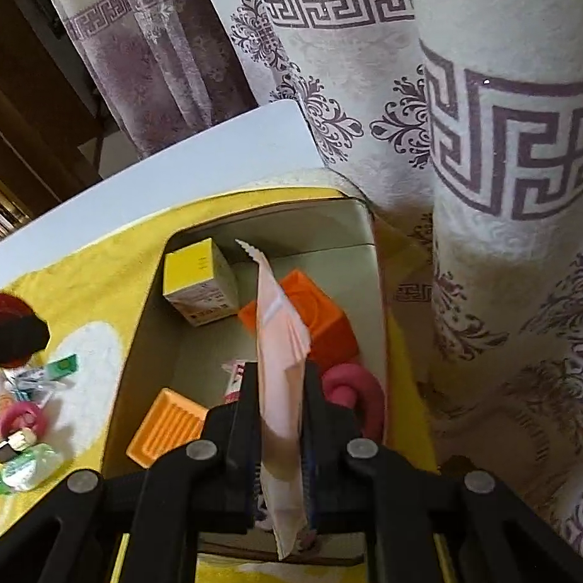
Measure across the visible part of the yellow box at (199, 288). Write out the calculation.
Actual size ≈ 6.6 cm
Endpoints: (184, 247), (212, 321)
Apparent size = √((212 − 184)² + (321 − 247)²) = 79 px
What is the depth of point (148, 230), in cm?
44.4
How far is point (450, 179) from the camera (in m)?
0.114
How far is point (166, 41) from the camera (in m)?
0.526
